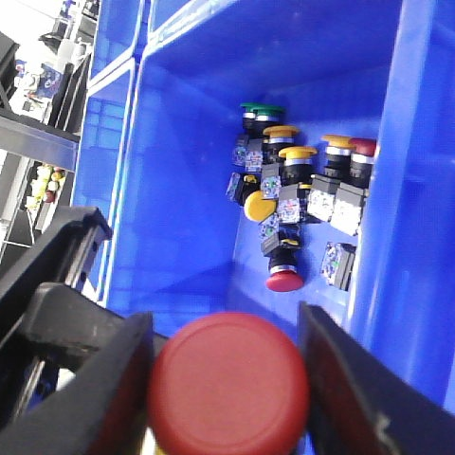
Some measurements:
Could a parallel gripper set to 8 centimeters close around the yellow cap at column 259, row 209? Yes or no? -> yes
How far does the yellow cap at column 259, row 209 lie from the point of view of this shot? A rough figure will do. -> 52 centimeters
